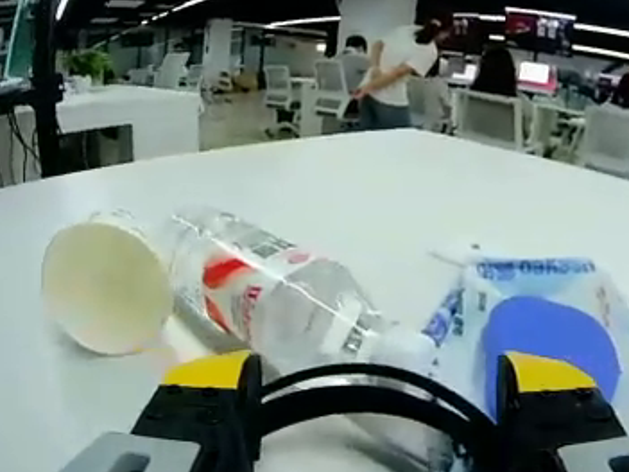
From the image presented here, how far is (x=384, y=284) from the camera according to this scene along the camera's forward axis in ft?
0.92

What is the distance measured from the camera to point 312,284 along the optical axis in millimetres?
176

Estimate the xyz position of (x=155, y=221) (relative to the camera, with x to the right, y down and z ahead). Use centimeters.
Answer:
(-16.5, -1.1, 36.8)

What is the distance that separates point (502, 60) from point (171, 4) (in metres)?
4.73

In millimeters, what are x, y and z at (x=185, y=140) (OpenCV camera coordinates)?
(-723, -498, 1964)

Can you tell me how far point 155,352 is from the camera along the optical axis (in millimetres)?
204

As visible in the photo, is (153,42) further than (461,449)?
Yes

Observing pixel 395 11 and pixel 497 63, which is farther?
pixel 395 11

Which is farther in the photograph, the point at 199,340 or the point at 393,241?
the point at 393,241

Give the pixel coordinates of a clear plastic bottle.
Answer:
[284,297]

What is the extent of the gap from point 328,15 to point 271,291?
5.45m

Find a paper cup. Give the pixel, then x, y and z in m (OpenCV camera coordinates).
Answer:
(104,282), at (-0.109, 0.027, 0.173)

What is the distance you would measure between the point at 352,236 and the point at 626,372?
0.853ft

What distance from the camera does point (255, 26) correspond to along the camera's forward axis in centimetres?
479.1

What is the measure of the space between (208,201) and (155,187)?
0.316ft

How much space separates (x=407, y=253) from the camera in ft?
1.06

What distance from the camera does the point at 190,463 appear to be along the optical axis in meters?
0.06

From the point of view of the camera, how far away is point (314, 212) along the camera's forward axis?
406 mm

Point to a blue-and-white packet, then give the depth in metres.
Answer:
(547, 323), 0.192 metres

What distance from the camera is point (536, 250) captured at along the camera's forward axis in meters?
0.32
